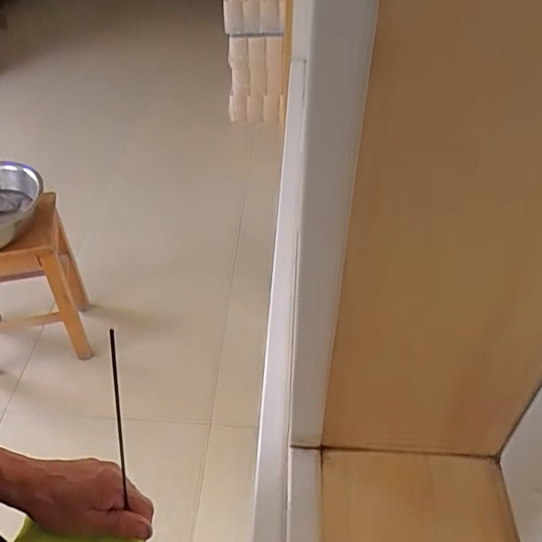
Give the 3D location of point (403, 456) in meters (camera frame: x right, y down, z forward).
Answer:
(0.129, 0.185, 0.523)

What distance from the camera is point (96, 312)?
1.745 m

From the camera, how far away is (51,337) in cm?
159.2

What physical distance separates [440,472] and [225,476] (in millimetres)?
958

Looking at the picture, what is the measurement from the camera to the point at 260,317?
5.557 ft

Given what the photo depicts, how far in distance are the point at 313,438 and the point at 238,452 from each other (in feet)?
3.089

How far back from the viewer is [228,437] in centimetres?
142.4

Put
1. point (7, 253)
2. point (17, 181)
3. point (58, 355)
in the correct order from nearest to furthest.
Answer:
point (7, 253)
point (17, 181)
point (58, 355)

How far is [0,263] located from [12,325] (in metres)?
0.278

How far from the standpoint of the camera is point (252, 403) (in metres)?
1.475

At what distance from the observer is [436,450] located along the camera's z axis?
52.2 centimetres

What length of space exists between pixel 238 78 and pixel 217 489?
1.994 meters

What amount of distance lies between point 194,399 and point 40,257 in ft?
1.912

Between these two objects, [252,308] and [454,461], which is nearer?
[454,461]

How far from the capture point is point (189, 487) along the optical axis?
135.2cm

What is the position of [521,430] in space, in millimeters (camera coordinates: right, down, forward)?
(219, 142, 478)

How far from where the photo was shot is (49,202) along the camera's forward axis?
56.39 inches

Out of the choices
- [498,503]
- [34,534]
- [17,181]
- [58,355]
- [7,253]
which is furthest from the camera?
[58,355]

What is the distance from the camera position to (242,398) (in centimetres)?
148.6

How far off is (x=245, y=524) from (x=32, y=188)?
3.354ft

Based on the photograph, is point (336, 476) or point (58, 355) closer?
point (336, 476)

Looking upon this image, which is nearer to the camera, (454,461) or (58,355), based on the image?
(454,461)

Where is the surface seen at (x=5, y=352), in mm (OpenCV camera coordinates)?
(-828, 254, 1583)
